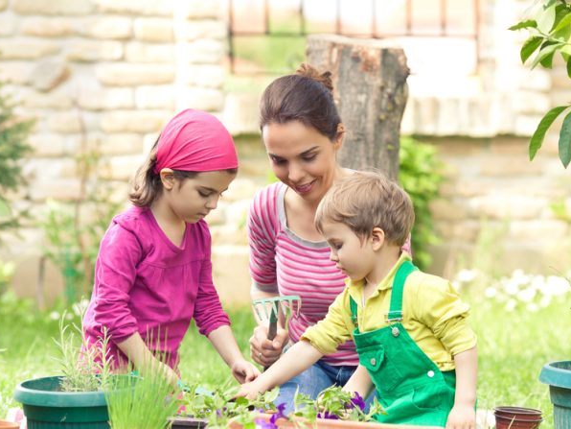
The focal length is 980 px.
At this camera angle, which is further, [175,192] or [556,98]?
[556,98]

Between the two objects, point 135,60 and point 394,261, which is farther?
point 135,60

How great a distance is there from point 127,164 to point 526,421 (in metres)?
4.73

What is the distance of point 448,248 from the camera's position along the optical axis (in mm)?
7126

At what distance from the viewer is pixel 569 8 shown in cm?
271

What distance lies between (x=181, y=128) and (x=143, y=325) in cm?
61

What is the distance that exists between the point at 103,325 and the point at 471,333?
1021 millimetres

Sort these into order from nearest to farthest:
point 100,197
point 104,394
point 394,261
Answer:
point 104,394 < point 394,261 < point 100,197

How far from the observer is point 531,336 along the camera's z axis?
18.1 ft

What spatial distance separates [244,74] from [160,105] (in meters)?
0.80

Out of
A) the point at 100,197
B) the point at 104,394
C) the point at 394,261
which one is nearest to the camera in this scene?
the point at 104,394

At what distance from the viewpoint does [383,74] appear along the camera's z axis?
428 centimetres

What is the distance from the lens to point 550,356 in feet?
16.3

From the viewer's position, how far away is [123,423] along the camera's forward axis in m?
2.16

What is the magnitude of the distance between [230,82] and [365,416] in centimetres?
527

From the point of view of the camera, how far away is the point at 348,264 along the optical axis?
264 cm

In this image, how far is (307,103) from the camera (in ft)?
9.79

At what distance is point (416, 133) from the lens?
23.2ft

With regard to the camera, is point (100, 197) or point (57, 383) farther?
point (100, 197)

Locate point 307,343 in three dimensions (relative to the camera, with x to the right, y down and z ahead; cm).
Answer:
(6, 36, 277)

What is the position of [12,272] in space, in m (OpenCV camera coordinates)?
(-1.89, 0.40, 6.81)

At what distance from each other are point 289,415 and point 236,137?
4904mm

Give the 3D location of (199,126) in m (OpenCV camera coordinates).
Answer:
(-0.26, -0.26, 2.95)
